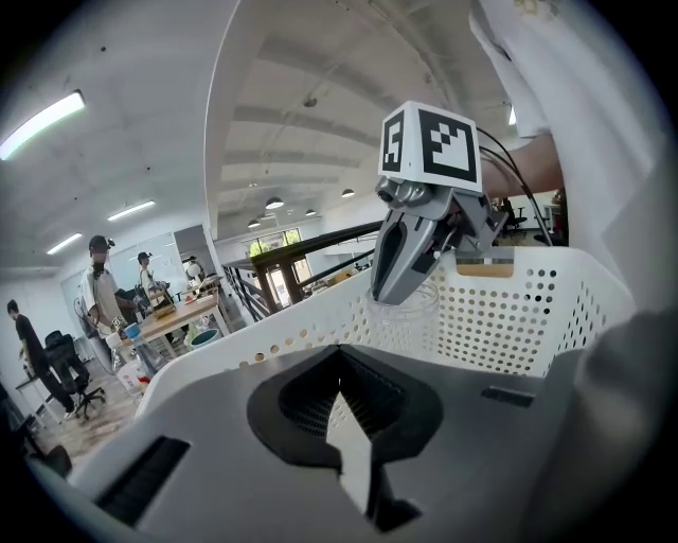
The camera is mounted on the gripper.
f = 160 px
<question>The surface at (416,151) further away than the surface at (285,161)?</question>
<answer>no</answer>
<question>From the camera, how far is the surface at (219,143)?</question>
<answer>Estimated at 106 cm.</answer>
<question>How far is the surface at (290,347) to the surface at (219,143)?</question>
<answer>Roughly 188 cm in a straight line.</answer>
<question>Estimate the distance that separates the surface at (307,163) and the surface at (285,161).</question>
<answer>Approximately 86 cm.</answer>
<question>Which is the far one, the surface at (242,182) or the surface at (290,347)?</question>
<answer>The surface at (242,182) is the more distant one.</answer>
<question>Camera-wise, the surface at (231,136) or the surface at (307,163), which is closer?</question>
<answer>Looks like the surface at (231,136).</answer>
